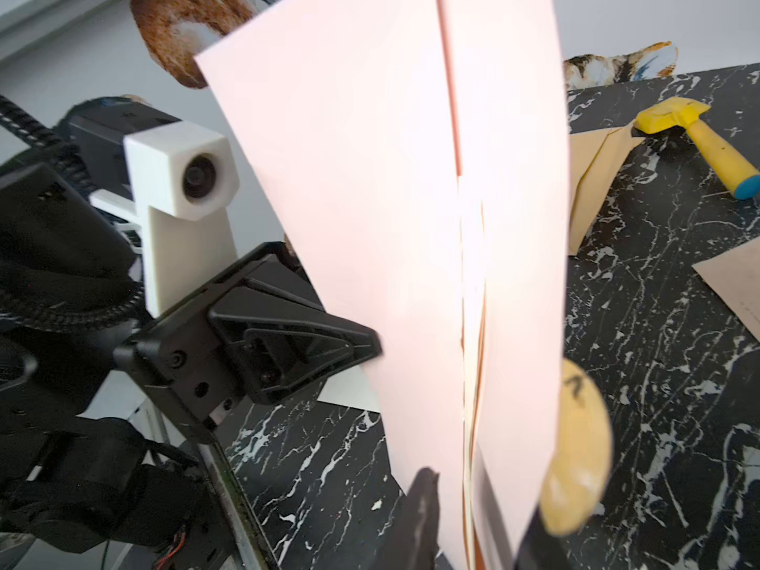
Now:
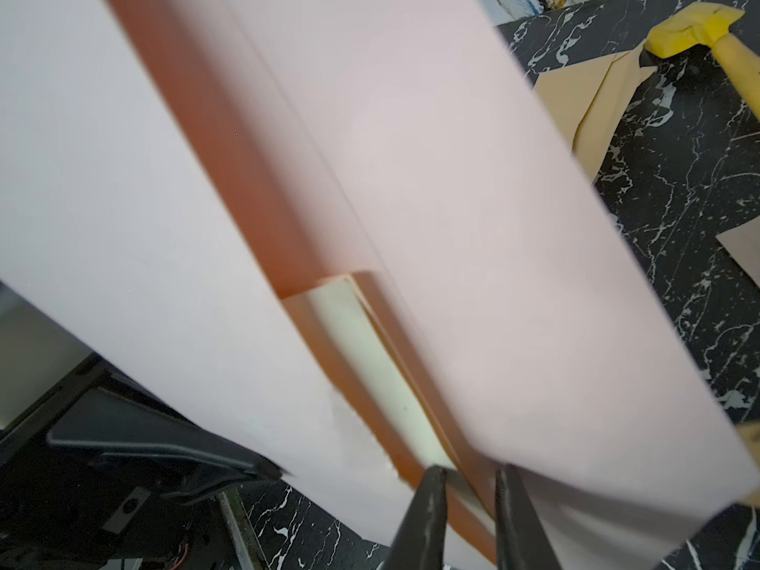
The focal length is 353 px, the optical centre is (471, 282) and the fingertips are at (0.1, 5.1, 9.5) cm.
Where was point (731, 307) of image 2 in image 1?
[705, 318]
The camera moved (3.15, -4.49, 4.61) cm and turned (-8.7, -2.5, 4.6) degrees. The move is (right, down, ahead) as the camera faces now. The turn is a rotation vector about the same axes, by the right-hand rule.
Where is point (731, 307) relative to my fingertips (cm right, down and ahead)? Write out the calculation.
In image 1: (705, 318)
Lens distortion: small
Corrected for the turn = (705, 318) rotated by (8.7, 2.5, -4.6) degrees = (728, 244)
Shift in y = 244 − 307 = -63 px
Pixels from centre = 244 − 282 = -38 px
Depth = (focal length × move down − pixels from centre × move ahead) ÷ shift = (353 × (-4.49) − (-38) × 4.61) ÷ (-63) = (-1584.97 − (-175.18)) ÷ (-63) = -1409.79 ÷ (-63) = 22.4 cm
Right of the camera ≈ 16.6 cm
Down from the camera ≈ 1.5 cm
From the fingertips = (right, down, depth) − fingertips = (16.6, 1.5, 22.4) − (0.1, 5.1, 9.5) = (16.5, -3.6, 12.9) cm
Is that point where the fingertips would close? no
